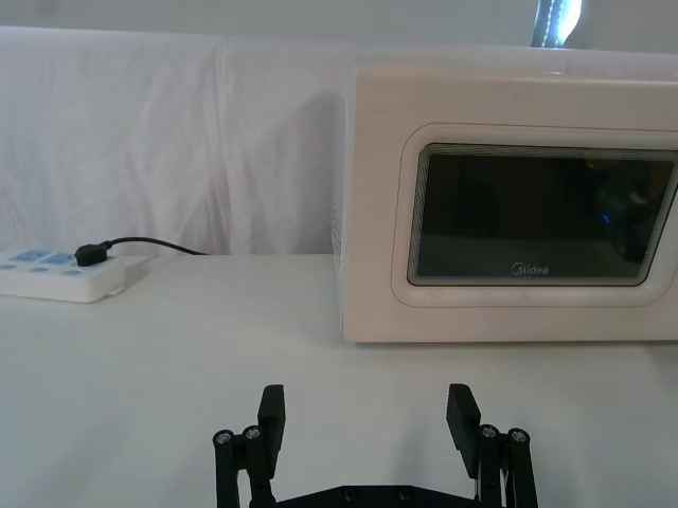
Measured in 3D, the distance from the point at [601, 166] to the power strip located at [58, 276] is 0.57 m.
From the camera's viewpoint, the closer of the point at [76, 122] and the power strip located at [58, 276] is the power strip located at [58, 276].
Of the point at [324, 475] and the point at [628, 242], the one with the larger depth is the point at [628, 242].
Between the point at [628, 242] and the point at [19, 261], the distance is 0.68 m.
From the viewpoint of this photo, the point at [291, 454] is 0.29 m away.
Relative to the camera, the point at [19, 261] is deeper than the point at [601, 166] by 0.17 m.
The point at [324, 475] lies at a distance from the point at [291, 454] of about 0.03 m.
